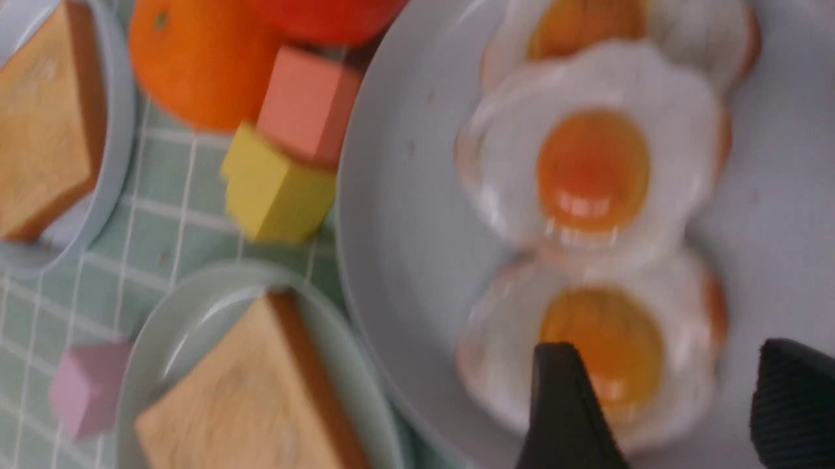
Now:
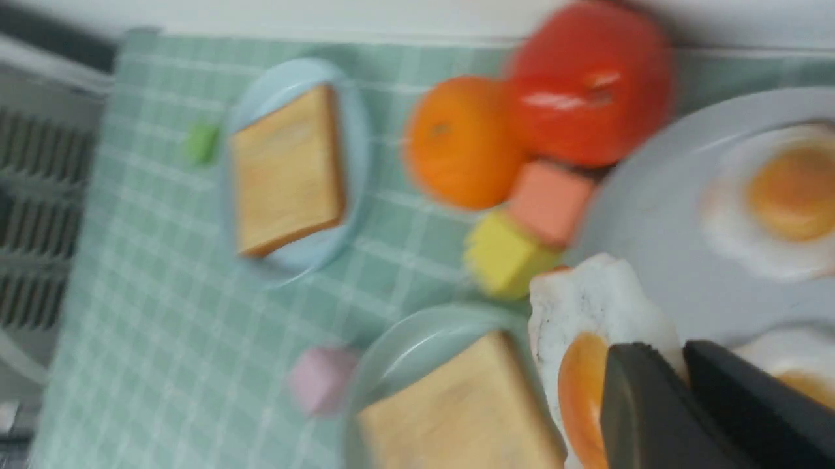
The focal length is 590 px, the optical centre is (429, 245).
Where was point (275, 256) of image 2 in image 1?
[48, 235]
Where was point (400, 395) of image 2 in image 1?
[175, 391]
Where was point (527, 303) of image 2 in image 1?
[312, 249]
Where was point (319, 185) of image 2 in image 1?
[70, 135]
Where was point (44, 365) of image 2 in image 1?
out of view
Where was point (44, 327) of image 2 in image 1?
out of view
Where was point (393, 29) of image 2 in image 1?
out of view
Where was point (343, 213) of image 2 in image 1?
[99, 166]
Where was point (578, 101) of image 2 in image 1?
out of view
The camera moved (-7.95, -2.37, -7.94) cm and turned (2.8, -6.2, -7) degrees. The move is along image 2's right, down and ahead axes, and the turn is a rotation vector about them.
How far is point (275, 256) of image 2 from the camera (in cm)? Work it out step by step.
Match in image 1: (48, 235)
Lens distortion: small
Without the rotation = (48, 235) rotated by (-2.8, 6.2, 7) degrees = (135, 224)
Parallax in x = 135 - 275 = -140 px
Pixels from centre = 135 - 429 = -294 px
Depth = (focal length * move right - pixels from centre * move ahead) / parallax = (590 * (-7.95) - (-294) * (-7.94)) / (-140) = (-4690.5 - 2334.36) / (-140) = -7024.86 / (-140) = 50.2 cm
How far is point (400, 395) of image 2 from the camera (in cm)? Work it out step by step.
Match in image 1: (175, 391)
Lens distortion: small
Without the rotation = (175, 391) rotated by (-2.8, 6.2, 7) degrees = (228, 388)
Parallax in x = 228 - 400 = -172 px
Pixels from centre = 228 - 429 = -201 px
Depth = (focal length * move right - pixels from centre * move ahead) / parallax = (590 * (-7.95) - (-201) * (-7.94)) / (-172) = (-4690.5 - 1595.94) / (-172) = -6286.44 / (-172) = 36.5 cm
